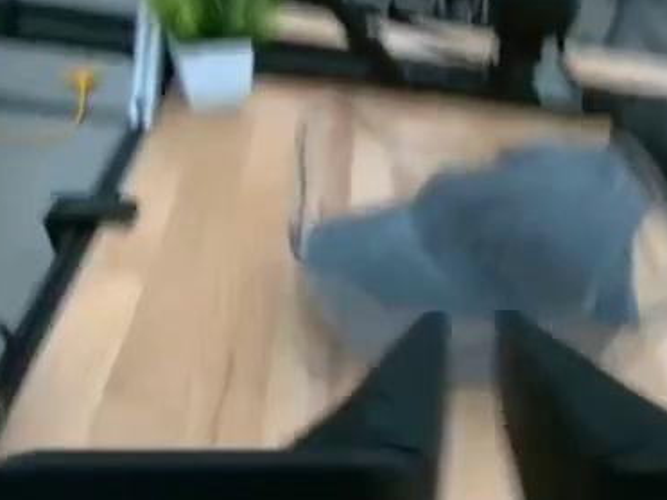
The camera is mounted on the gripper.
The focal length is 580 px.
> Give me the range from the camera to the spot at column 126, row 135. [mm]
534 millimetres
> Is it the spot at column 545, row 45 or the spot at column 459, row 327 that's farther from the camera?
the spot at column 545, row 45
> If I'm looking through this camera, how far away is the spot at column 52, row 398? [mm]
357 millimetres
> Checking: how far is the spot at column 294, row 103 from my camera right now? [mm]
604 millimetres
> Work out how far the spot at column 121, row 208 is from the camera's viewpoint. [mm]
466 millimetres
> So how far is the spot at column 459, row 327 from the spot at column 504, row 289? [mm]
39 millimetres
